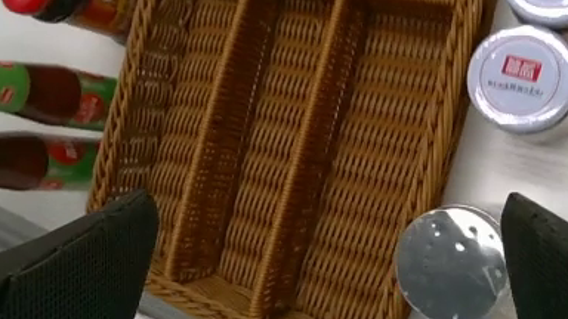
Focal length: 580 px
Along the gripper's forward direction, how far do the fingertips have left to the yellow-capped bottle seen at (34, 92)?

Close to 23 centimetres.

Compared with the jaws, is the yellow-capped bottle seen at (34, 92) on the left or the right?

Confirmed: left.

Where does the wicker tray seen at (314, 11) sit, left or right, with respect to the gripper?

For the wicker tray seen at (314, 11), it's left.

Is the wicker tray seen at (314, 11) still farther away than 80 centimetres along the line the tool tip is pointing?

no

